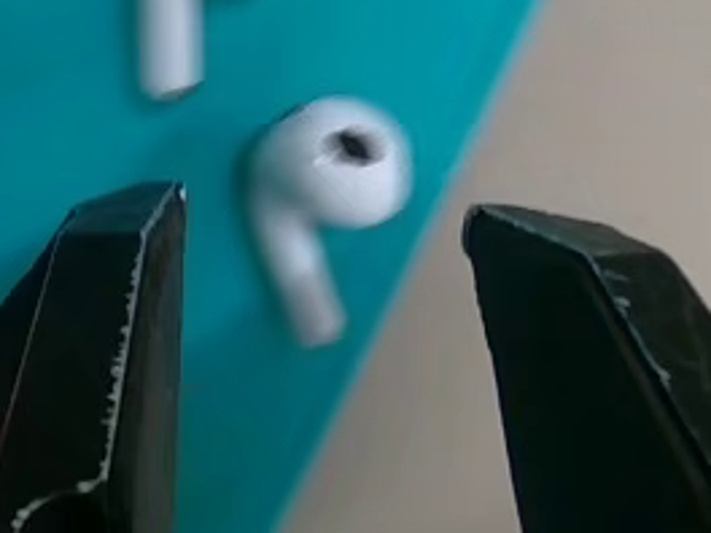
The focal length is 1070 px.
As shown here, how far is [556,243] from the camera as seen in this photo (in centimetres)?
8.7

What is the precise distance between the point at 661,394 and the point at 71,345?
3.9 cm

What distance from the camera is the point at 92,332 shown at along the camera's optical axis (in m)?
0.071

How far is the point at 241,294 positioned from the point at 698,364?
0.229 feet

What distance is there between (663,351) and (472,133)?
68 millimetres

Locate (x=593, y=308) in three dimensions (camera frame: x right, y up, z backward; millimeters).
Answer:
(17, -3, -80)

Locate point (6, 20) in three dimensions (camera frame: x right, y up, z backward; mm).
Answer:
(-38, 26, -110)

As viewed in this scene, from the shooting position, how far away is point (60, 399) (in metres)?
0.066

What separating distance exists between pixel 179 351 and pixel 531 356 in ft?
0.105

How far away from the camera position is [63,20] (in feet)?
0.371

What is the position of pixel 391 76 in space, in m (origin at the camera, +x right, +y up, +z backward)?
(0.004, 0.024, -0.132)

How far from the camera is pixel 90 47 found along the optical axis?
116 mm

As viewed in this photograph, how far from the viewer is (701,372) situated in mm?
74

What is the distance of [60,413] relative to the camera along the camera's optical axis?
65 mm

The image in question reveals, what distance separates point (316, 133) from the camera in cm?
12.3

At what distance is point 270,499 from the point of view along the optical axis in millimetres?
138
